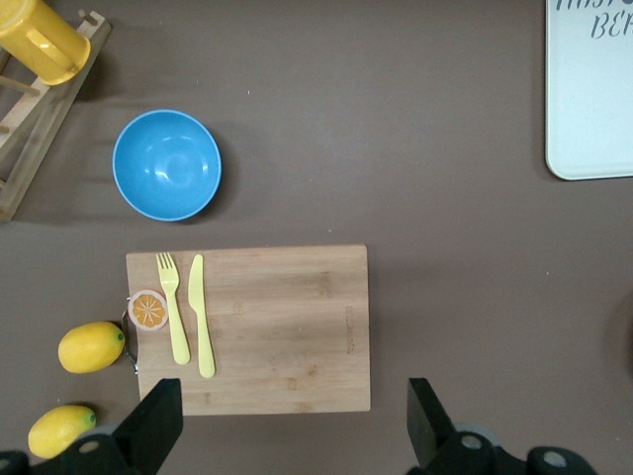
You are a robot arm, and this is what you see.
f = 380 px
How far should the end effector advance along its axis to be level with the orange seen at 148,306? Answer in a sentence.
Counting only the direction the gripper points, the orange seen at 148,306 is ahead of the jaw tips by 0.357 m.
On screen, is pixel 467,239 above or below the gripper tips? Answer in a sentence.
In the picture, pixel 467,239 is above the gripper tips.
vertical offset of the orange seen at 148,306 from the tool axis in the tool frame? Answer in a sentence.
In gripper coordinates, the vertical correction needed to align with the orange seen at 148,306 is 0.058 m down.
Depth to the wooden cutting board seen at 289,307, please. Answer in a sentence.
The depth of the wooden cutting board is 0.527 m.
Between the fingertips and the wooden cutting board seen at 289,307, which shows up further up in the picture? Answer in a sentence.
The wooden cutting board seen at 289,307 is further up in the picture.
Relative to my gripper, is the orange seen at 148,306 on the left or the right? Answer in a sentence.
Horizontally, the orange seen at 148,306 is offset from the gripper to the left.
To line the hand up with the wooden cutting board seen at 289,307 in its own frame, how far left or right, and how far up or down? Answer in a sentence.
The in-plane displacement from the gripper axis to the wooden cutting board seen at 289,307 amounts to 0.032 m to the left and 0.059 m down.
